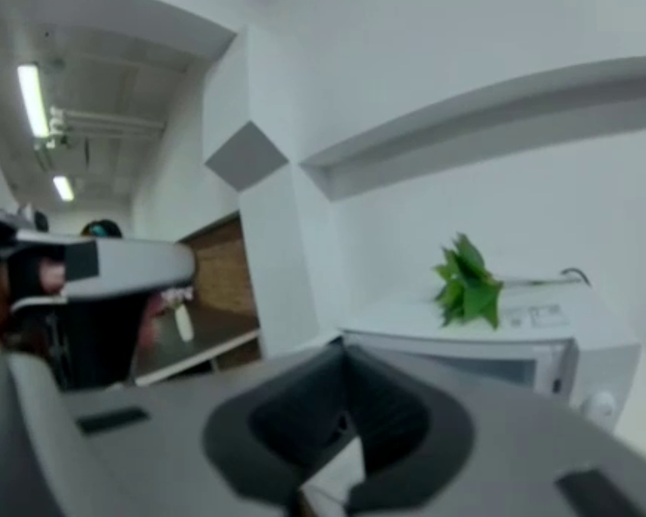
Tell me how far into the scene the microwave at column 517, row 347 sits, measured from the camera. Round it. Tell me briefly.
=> Its depth is about 20 centimetres.
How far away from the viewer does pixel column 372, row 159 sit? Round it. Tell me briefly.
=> About 77 centimetres.
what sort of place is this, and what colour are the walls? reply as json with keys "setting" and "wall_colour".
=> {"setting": "indoor room", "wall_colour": "white"}
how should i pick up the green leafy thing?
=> grip it gently by its stem so the leaves don't get crushed or bent.
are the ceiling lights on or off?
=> they're on
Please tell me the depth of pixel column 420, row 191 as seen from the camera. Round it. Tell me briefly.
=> 67 centimetres, roughly.
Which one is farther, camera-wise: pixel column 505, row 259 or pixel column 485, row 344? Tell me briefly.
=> Farther: pixel column 505, row 259
